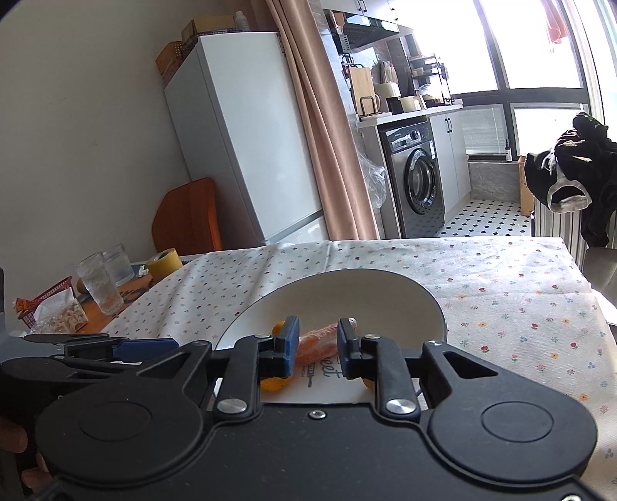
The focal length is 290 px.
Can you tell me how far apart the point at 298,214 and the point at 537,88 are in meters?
2.25

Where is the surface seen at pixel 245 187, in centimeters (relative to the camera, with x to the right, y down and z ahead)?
(-26.3, -24.7, 101.8)

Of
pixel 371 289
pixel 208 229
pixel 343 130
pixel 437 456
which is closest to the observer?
pixel 437 456

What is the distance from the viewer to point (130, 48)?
966 mm

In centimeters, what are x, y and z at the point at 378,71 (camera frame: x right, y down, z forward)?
(54.6, -163.8, 216.6)

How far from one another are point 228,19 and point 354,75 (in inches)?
30.67

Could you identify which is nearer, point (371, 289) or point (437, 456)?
point (437, 456)

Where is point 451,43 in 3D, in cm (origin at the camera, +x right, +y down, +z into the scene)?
(123.1, -193.2, 188.4)

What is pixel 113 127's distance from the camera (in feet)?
3.40

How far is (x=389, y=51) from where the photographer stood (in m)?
2.23

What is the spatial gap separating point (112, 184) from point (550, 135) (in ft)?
10.13

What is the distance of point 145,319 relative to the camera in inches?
16.60

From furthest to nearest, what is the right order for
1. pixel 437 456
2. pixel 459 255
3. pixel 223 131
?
pixel 223 131 → pixel 459 255 → pixel 437 456

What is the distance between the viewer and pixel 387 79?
7.055 ft

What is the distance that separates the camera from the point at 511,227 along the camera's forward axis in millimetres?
1758

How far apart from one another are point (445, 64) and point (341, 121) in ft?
6.00

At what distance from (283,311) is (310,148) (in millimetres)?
1004

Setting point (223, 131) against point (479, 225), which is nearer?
point (223, 131)

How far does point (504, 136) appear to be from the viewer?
201.6 cm

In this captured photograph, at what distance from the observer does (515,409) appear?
46 millimetres

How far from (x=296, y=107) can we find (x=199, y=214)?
611mm

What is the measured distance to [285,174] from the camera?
3.693ft

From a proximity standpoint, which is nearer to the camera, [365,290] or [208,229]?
[365,290]
